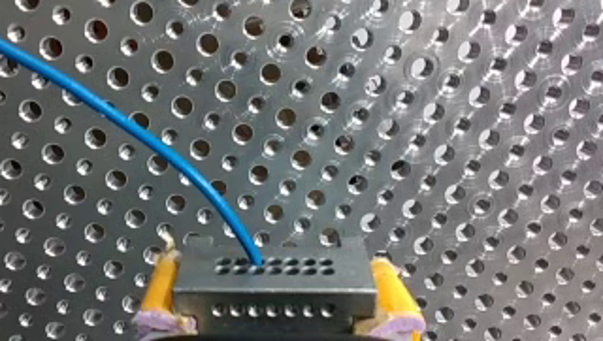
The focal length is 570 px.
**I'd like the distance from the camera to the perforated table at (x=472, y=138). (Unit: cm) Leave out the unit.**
25.5

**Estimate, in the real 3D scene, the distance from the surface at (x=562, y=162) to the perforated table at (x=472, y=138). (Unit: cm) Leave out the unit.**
4.4

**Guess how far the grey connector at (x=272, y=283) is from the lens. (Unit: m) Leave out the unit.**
0.112

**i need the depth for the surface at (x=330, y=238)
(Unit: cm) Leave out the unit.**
27.0

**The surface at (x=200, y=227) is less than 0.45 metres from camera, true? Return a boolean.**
true

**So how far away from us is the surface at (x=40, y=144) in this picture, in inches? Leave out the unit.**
9.4

